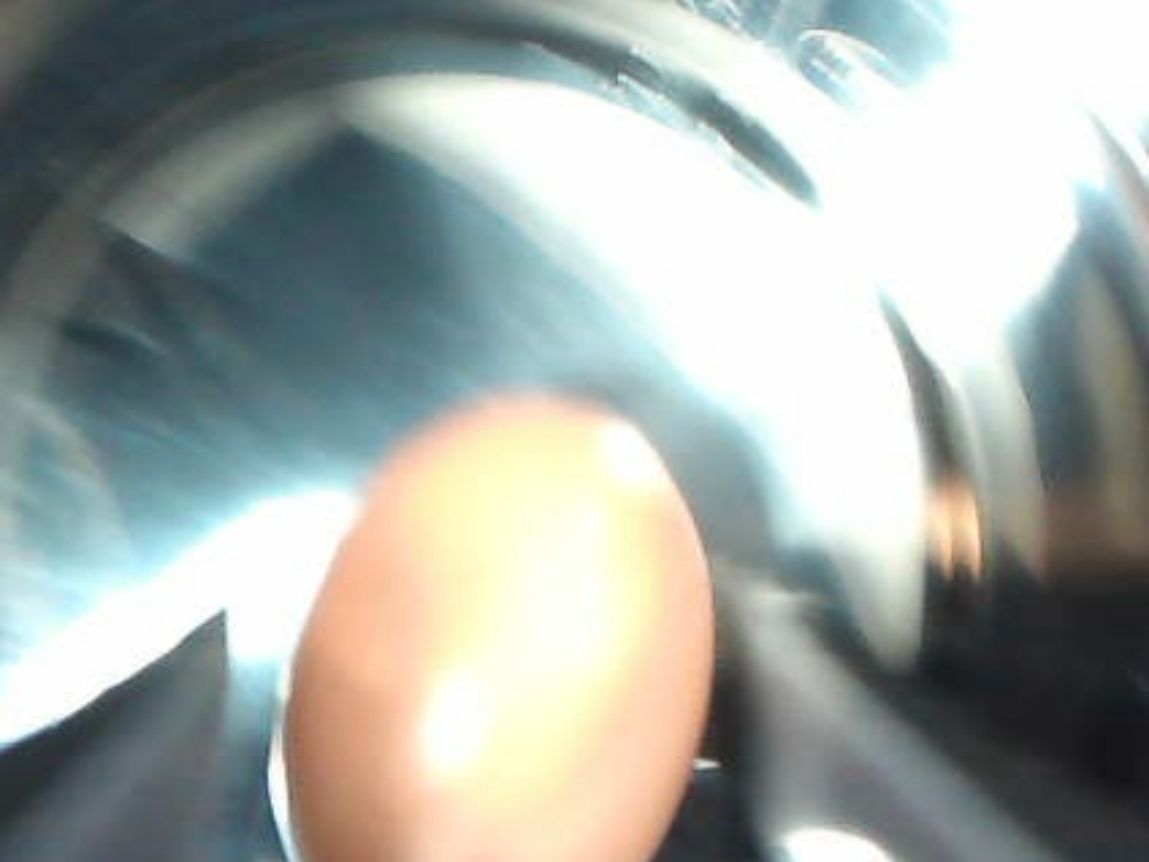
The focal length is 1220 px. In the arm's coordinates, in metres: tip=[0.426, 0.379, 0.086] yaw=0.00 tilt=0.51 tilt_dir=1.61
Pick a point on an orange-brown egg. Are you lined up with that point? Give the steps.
Orange-brown egg: pixel (499, 687)
Spot straight below the gripper: (519, 620)
Error right in the picture ≈ -0.002 m
Error up in the picture ≈ -0.007 m
Picture right, in the arm's axes = (cos(yaw), sin(yaw)) = (cos(0.00), sin(0.00)) = (1.000, 0.000)
Picture up, in the arm's axes = (-sin(yaw), cos(yaw)) = (0.000, 1.000)
Move = error right × picture right + error up × picture up = -0.002 × (1.000, 0.000) + (-0.007) × (0.000, 1.000) = (-0.002, -0.007) m
Goal = tip + move = (0.426, 0.379) + (-0.002, -0.007) = (0.424, 0.372) m
Distance to move = √((-0.002)² + (-0.007)²) = 0.007 m
Lined up (within 0.02 m)? 0.007 < 0.02, so yes
